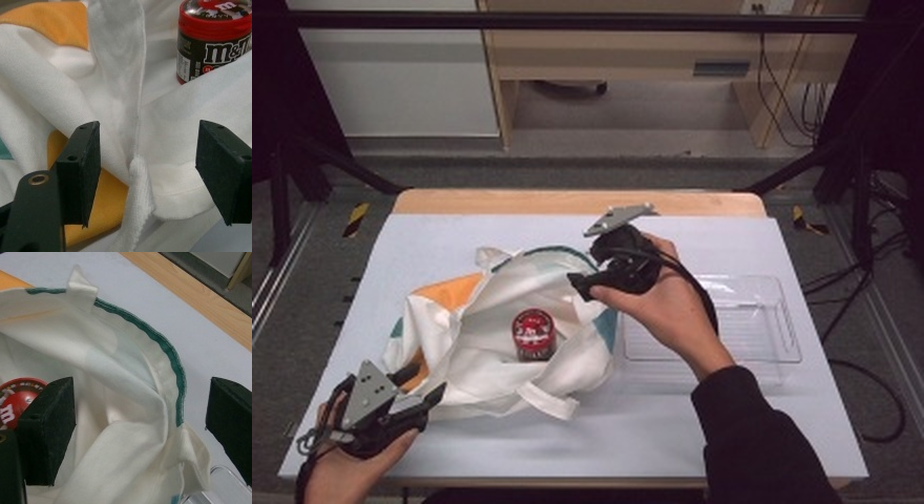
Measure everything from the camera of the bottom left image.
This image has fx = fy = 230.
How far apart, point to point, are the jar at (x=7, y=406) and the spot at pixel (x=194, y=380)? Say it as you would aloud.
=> twenty-three centimetres
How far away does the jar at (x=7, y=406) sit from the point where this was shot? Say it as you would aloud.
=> nineteen centimetres
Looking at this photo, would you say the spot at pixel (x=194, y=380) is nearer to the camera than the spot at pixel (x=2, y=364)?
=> no
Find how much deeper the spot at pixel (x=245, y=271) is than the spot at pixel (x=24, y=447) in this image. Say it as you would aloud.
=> one hundred twenty-seven centimetres
